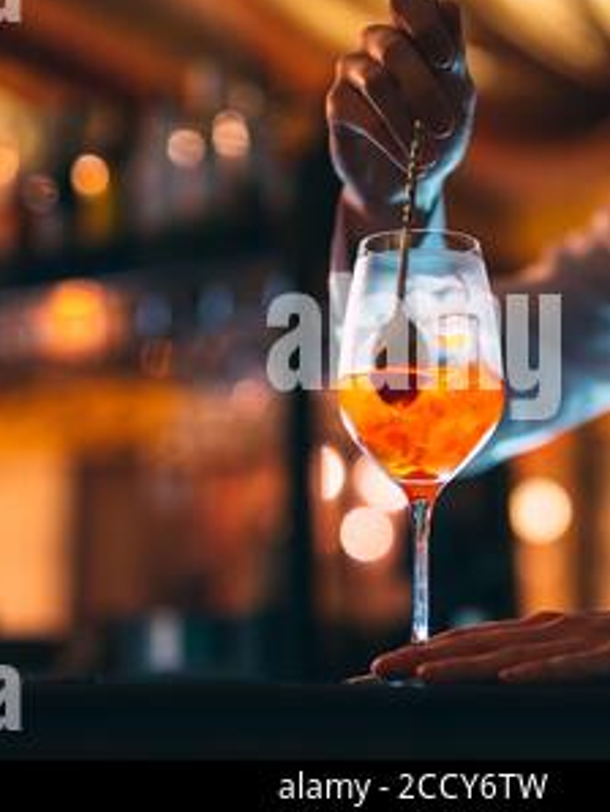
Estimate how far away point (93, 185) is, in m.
3.746
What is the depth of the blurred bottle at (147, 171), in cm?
358.4
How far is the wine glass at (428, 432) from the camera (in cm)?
117.7
